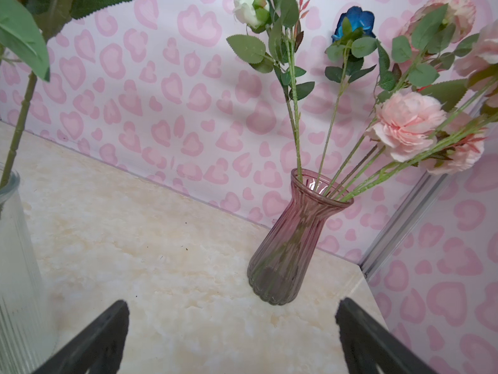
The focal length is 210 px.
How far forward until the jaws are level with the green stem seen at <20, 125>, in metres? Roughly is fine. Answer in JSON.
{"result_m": 0.09}
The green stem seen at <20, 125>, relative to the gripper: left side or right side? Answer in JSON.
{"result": "left"}
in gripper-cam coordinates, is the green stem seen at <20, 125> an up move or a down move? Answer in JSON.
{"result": "up"}
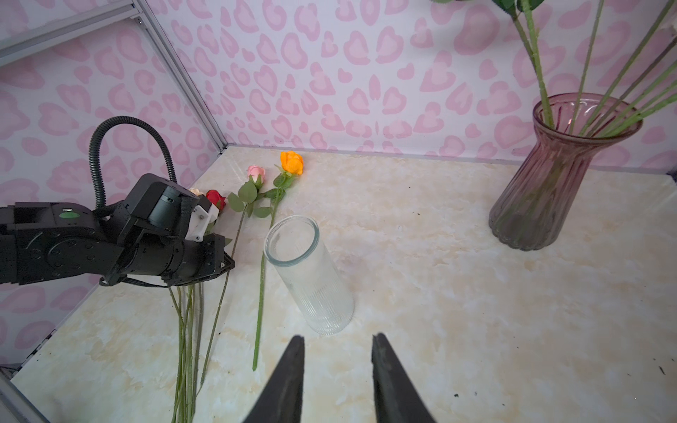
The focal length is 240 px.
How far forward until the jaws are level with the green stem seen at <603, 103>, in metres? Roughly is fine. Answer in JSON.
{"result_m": 0.24}
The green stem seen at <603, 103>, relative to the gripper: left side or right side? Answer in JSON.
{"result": "right"}
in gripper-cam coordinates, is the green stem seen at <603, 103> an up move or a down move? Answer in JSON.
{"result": "up"}
